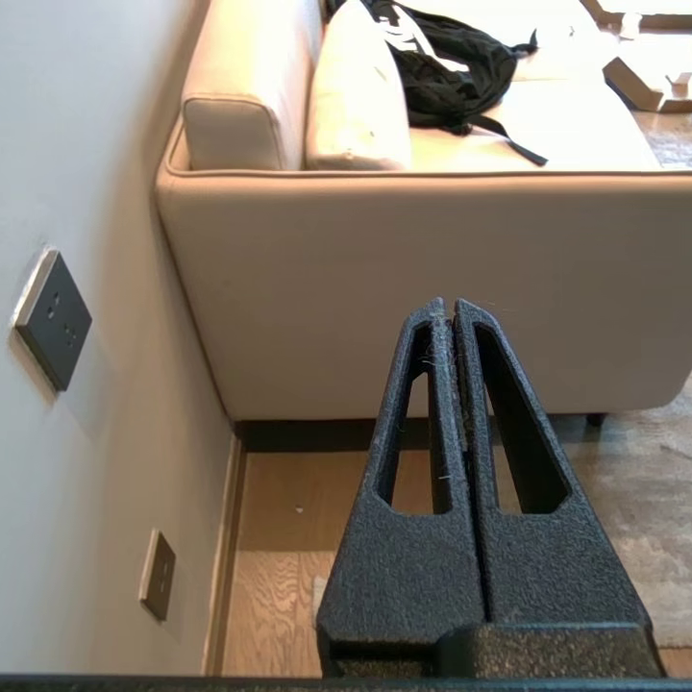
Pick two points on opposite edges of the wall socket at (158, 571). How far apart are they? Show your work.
Actual size ≈ 8.7 cm
Opposite edges: (151, 613), (164, 538)
Size in the image = √((164 − 151)² + (613 − 538)²) = 76 px
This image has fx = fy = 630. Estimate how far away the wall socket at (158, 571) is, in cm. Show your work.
Distance = focal length × actual size / size in the image = 630 × 8.7 / 76 = 72.1 cm
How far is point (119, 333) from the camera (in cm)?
65.2
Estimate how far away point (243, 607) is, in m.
1.09
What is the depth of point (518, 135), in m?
1.30
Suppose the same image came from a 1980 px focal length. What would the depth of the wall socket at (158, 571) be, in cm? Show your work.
Distance = focal length × actual size / size in the image = 1980 × 8.7 / 76 = 226.7 cm
